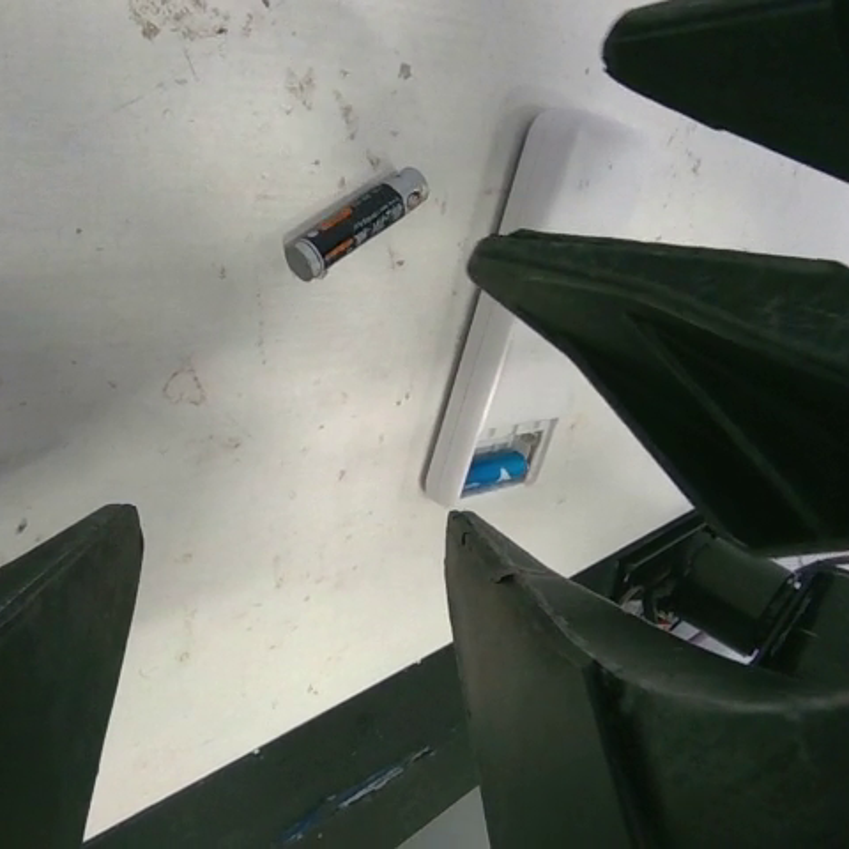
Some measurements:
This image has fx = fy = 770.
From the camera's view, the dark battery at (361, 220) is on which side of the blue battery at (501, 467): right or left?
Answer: Left
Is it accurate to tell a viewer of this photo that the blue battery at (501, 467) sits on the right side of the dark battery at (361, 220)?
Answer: Yes
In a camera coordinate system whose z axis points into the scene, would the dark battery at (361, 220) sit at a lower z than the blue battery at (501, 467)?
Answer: Yes
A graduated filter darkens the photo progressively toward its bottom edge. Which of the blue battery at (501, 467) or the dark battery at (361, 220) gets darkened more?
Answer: The blue battery
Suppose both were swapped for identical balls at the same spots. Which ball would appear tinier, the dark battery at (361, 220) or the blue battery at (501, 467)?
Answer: The blue battery
